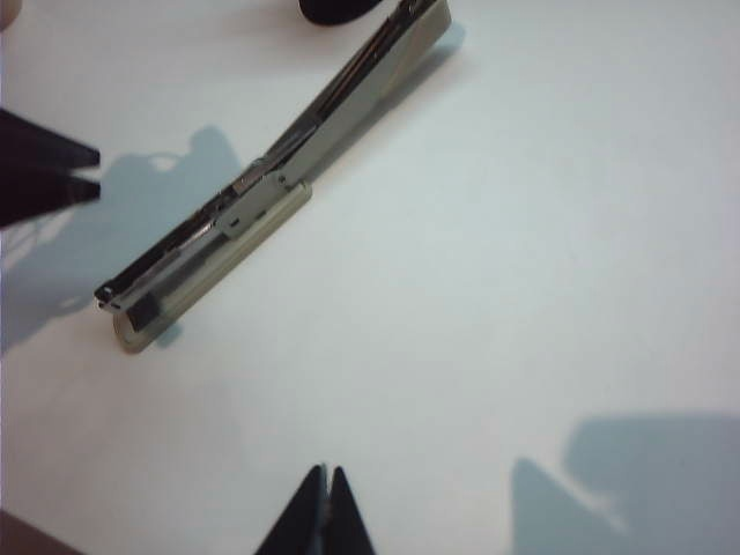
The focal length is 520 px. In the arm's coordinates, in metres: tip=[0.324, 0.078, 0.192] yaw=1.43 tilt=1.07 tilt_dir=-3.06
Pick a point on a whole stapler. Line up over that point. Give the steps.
Whole stapler: pixel (259, 186)
Going straight down, the gripper lands at: (498, 523)
Offset right in the image ≈ -0.124 m
Offset up in the image ≈ 0.185 m
Image right, in the arm's axes = (cos(yaw), sin(yaw)) = (cos(1.43), sin(1.43)) = (0.140, 0.990)
Image up, in the arm's axes = (-sin(yaw), cos(yaw)) = (-0.990, 0.140)
Move = offset right × image right + offset up × image up = -0.124 × (0.140, 0.990) + 0.185 × (-0.990, 0.140) = (-0.201, -0.097) m
Goal = tip + move = (0.324, 0.078) + (-0.201, -0.097) = (0.123, -0.019) m
Length of the move = √((-0.201)² + (-0.097)²) = 0.223 m
Lined up already (within 0.02 m)? 0.223 ≥ 0.02, so no
